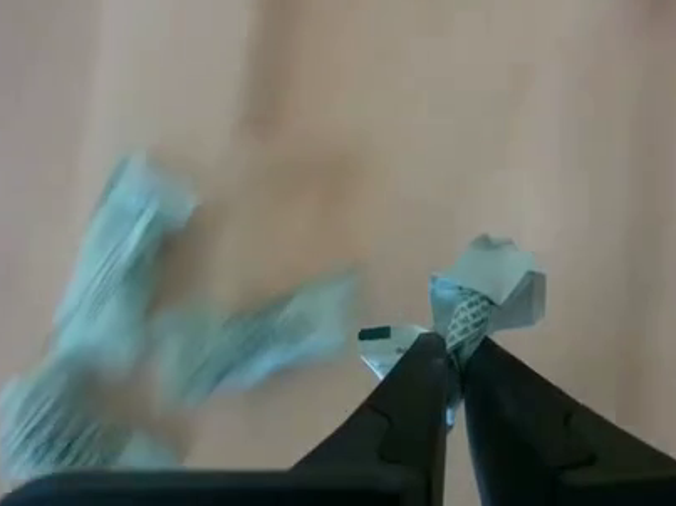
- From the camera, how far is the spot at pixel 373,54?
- approx. 15.9 cm
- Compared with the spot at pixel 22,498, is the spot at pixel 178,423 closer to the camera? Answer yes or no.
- no
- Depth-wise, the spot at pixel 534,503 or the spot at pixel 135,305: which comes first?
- the spot at pixel 534,503
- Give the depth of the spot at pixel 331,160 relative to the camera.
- approx. 15.9 cm
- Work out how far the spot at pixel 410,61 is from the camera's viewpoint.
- approx. 15.8 cm
